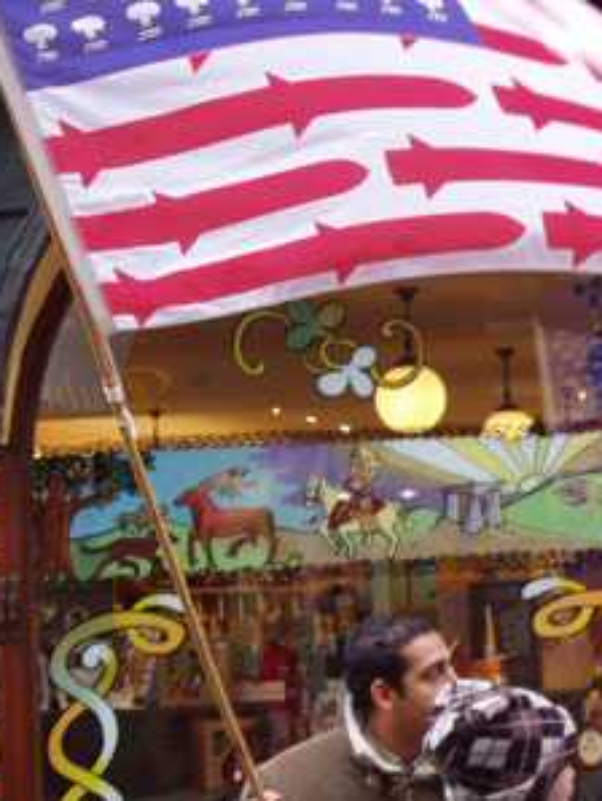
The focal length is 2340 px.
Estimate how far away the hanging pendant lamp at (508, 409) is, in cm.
781.6
